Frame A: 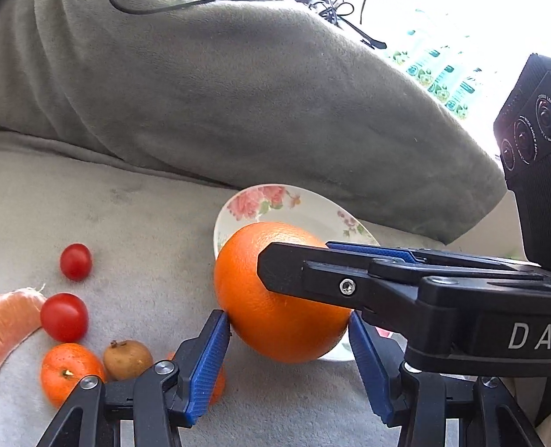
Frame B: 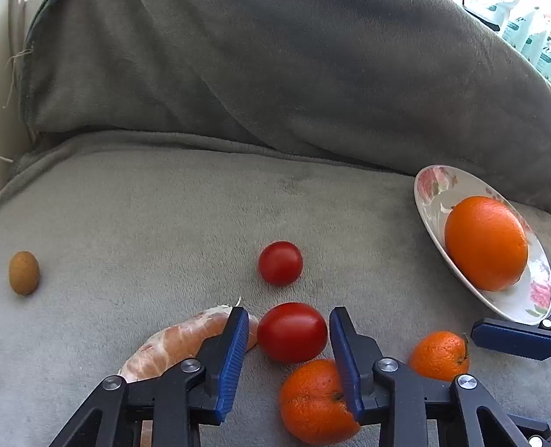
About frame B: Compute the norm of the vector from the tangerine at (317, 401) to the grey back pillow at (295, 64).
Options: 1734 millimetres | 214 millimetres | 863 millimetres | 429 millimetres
214 millimetres
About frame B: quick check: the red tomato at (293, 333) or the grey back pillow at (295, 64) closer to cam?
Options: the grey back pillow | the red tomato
the red tomato
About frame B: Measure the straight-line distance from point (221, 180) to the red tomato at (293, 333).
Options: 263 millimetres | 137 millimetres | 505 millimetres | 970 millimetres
137 millimetres
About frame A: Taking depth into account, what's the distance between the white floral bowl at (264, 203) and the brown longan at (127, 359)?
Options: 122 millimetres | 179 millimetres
179 millimetres
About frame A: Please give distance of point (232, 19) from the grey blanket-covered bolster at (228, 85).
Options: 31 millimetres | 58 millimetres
58 millimetres
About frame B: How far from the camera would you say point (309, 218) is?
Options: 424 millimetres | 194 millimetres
194 millimetres
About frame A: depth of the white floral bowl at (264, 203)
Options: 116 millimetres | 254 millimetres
254 millimetres
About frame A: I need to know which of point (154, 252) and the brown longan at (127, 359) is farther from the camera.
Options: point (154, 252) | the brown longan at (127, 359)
point (154, 252)
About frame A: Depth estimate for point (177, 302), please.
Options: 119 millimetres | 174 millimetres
174 millimetres
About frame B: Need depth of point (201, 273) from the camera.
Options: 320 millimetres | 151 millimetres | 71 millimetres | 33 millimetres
151 millimetres
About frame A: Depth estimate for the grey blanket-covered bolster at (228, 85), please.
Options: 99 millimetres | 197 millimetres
197 millimetres
